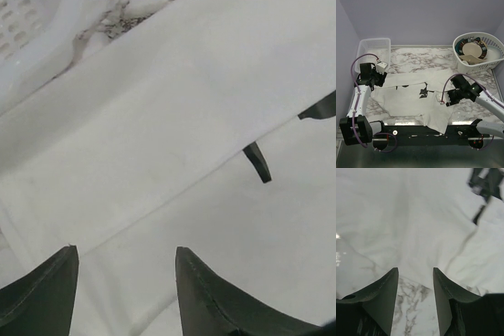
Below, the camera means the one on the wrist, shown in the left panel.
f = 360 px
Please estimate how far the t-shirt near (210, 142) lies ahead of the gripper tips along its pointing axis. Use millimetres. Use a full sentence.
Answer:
In the gripper's forward direction, the gap from the tips to the t-shirt near (210, 142) measures 128 millimetres.
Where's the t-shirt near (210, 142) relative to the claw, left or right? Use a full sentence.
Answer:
To reach the t-shirt near (210, 142), the hand has to go right.
